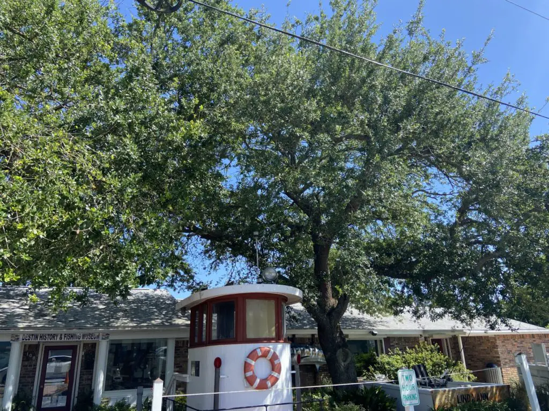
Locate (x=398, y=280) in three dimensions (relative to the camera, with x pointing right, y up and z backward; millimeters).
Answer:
(4184, -2532, -13930)

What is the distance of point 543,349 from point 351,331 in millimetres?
6633

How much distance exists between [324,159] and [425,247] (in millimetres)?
4651

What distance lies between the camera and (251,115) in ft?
38.4

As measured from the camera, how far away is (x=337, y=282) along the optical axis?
12461 millimetres

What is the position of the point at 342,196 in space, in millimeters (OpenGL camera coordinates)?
(1761, 242, -10602)

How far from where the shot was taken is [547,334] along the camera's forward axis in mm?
22719

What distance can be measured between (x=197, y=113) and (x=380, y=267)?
7740 millimetres

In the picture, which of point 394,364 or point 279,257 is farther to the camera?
point 394,364

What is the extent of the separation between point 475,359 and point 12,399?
808 inches

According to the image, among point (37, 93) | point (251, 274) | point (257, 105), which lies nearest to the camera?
point (37, 93)

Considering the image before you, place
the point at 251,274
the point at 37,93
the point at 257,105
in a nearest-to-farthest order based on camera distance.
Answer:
the point at 37,93 < the point at 257,105 < the point at 251,274

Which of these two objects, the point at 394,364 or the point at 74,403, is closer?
the point at 74,403

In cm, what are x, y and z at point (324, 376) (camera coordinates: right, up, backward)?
(199, -687, -1650)

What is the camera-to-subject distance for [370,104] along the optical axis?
11953 mm

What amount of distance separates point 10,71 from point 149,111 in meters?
3.19

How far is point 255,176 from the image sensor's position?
11.6 meters

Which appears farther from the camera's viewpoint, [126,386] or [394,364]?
[394,364]

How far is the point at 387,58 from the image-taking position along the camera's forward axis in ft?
43.7

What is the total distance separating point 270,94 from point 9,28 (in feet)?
21.1

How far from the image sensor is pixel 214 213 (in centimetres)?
1238

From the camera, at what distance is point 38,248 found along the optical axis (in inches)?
312

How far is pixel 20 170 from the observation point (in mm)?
7488
